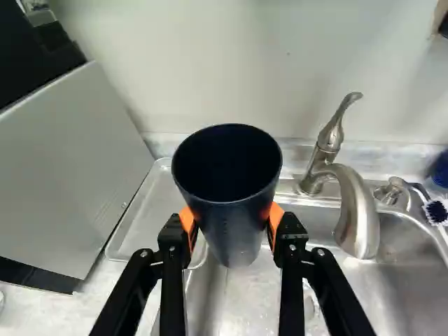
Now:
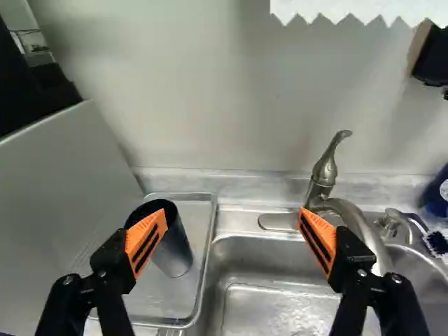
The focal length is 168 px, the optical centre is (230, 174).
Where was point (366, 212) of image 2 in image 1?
[368, 180]
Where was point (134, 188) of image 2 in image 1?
[144, 153]
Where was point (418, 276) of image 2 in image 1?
[412, 241]
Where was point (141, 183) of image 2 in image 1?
[151, 148]
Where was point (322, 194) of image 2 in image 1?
[325, 161]
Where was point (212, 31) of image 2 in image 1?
out of view
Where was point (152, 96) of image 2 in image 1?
[156, 55]
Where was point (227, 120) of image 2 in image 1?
[233, 82]
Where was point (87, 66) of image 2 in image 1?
[88, 23]
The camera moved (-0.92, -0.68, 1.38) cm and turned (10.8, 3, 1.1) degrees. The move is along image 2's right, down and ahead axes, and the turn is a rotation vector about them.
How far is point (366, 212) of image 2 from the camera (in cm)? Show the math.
Match in image 1: (368, 180)
Lens distortion: small
With the camera's turn undone = (368, 180) rotated by (-10.8, -3, -1.1) degrees = (357, 209)
Parallax in x = 357 - 366 = -9 px, too small to triangulate
Depth by eye ≈ 47.5 cm
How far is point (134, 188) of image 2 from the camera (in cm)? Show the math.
Match in image 1: (144, 153)
Lens distortion: small
With the camera's turn undone = (144, 153) rotated by (-10.8, -3, -1.1) degrees = (133, 186)
Parallax in y = 186 - 188 = -2 px, too small to triangulate
Depth by eye ≈ 47.3 cm
